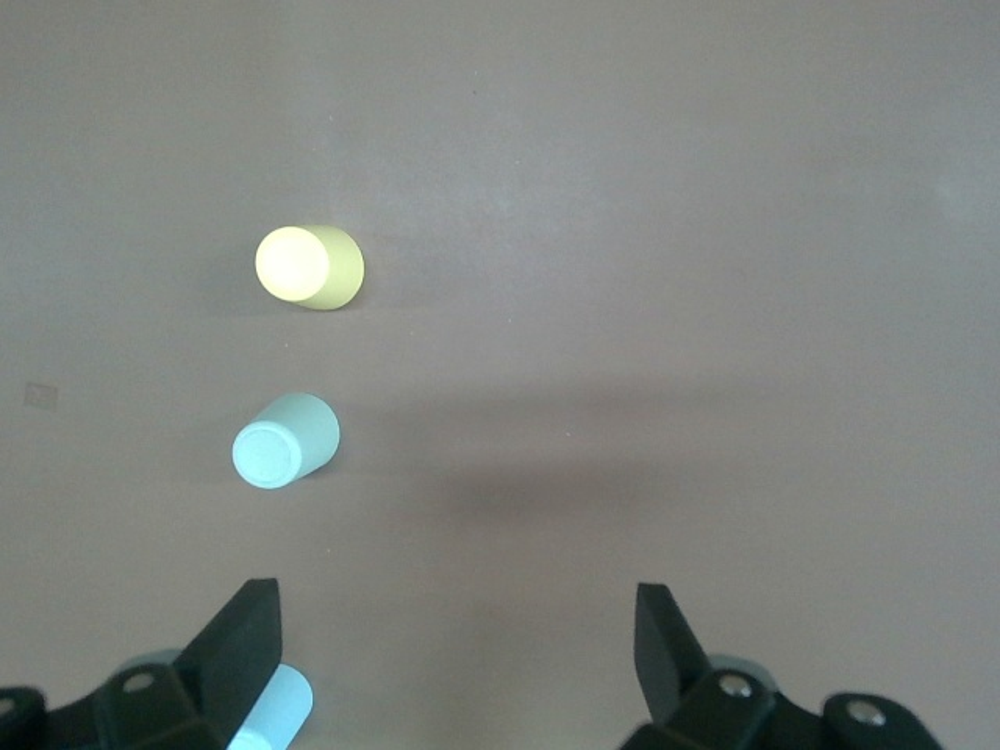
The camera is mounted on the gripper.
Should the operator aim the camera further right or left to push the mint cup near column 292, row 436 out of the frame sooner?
Right.
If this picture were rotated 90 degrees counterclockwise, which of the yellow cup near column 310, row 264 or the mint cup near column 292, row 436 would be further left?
The yellow cup.
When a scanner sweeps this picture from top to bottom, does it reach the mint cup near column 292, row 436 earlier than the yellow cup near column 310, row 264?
No.
